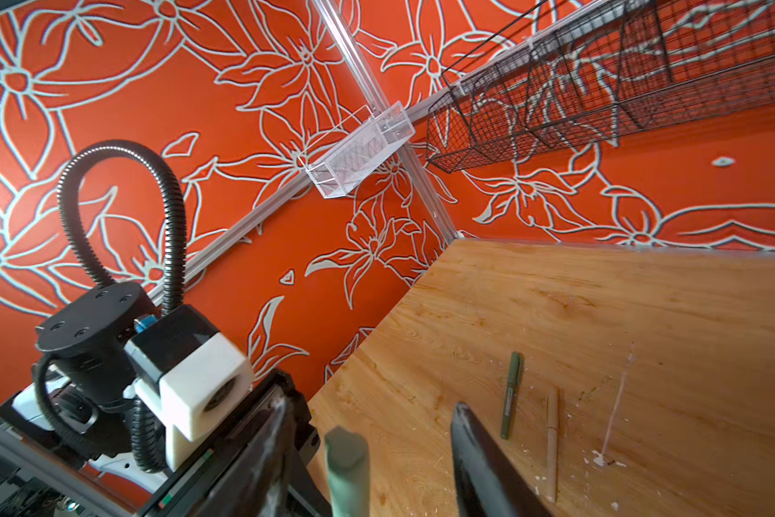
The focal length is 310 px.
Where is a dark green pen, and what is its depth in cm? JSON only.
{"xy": [516, 356], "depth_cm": 52.9}
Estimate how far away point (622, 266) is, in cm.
55.7
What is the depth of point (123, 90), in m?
0.62
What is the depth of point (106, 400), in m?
0.20
